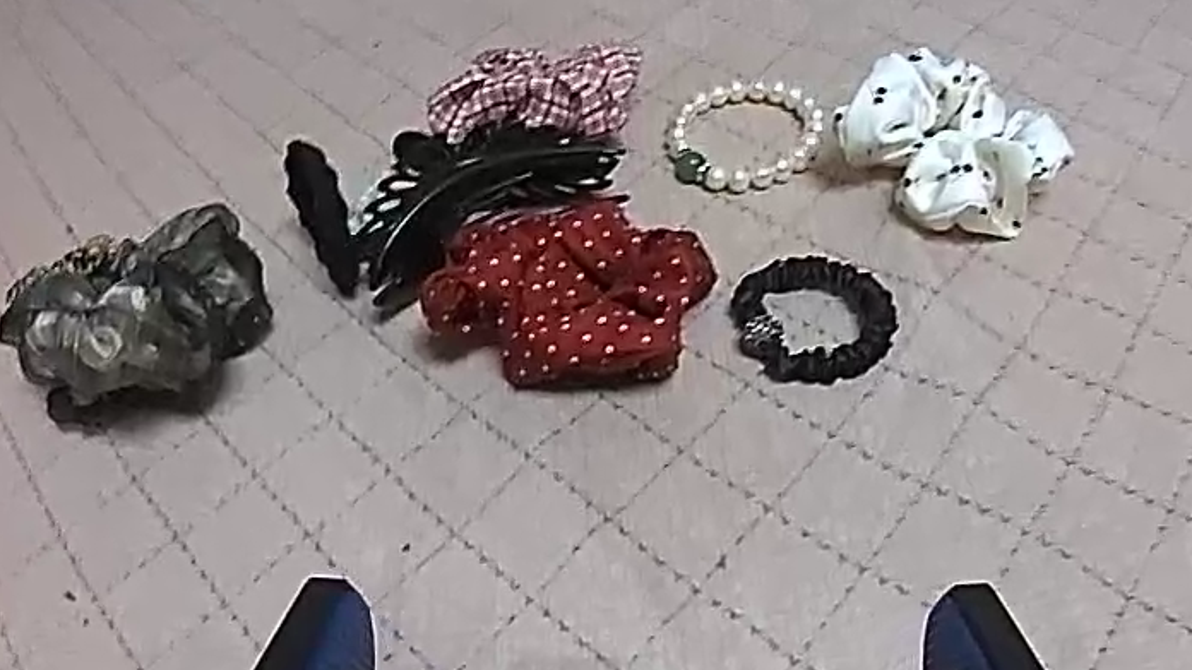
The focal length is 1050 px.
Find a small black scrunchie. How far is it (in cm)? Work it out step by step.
Location: (817, 321)
Edge pixels: (730, 320), (898, 320)
Span in the image = 898 - 730 = 168 px
Actual span ≈ 5.6 cm
Depth = focal length × actual span / span in the image = 1050 × 5.6 / 168 = 35.0 cm
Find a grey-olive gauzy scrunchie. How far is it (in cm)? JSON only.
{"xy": [136, 307], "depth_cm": 30.6}
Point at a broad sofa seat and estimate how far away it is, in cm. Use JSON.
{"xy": [665, 511], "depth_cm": 30.4}
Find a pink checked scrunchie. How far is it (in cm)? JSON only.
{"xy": [535, 93], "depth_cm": 39.2}
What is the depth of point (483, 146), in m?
0.39
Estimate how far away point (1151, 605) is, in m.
0.26
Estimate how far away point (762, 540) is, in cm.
29.3
